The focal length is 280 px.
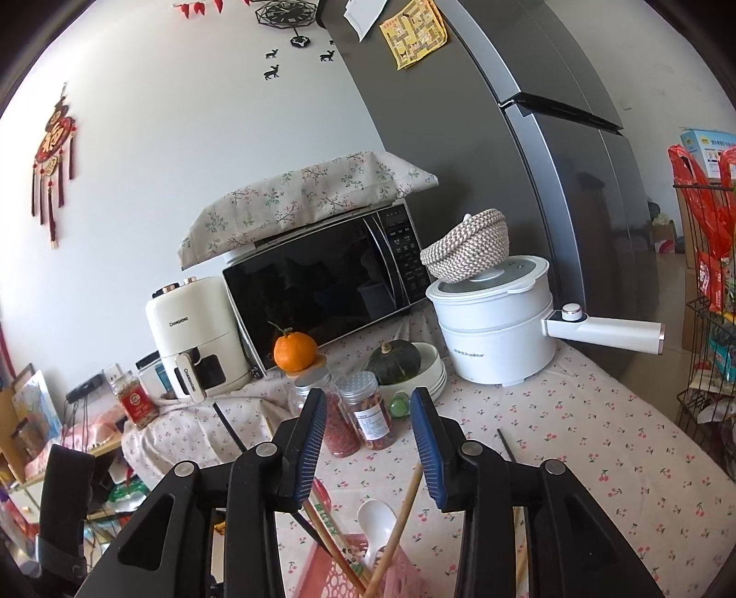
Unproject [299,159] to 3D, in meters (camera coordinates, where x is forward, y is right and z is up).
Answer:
(0.830, -0.241, 0.561)

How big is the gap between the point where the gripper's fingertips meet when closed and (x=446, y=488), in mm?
68

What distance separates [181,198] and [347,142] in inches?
24.11

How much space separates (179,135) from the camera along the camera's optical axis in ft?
2.23

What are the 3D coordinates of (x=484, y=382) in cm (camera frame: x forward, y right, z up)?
(45.5, 19.8, -10.1)

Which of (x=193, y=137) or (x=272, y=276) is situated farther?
(x=193, y=137)

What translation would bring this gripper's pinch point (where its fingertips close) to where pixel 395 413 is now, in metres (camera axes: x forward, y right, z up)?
(0.281, 0.037, -0.099)

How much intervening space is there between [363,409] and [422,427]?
32.1cm

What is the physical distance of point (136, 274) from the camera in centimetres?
71.5

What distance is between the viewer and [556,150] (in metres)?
0.39

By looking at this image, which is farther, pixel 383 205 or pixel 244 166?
pixel 244 166

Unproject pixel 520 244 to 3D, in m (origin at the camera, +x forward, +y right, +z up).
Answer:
(0.572, 0.349, 0.183)

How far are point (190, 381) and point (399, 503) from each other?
495 mm

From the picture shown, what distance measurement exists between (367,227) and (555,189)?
415 millimetres

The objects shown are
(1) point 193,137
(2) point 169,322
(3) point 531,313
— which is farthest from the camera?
(1) point 193,137

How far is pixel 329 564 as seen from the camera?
0.18m

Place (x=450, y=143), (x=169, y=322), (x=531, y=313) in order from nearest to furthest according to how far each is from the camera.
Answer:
(x=531, y=313)
(x=169, y=322)
(x=450, y=143)

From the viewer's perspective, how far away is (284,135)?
0.80m

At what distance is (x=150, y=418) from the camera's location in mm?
561

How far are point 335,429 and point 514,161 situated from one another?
624 millimetres

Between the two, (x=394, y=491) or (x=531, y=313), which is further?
(x=531, y=313)

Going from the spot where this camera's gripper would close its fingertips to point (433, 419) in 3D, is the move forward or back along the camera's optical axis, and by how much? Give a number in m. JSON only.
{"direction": "back", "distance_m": 0.038}

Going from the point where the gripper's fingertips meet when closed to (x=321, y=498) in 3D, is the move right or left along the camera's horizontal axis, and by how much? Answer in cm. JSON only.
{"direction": "left", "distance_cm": 3.9}

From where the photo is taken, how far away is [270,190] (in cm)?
51.6

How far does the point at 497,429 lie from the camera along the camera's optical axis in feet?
1.18

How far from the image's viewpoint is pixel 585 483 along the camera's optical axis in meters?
0.21

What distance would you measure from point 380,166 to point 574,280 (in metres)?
0.50
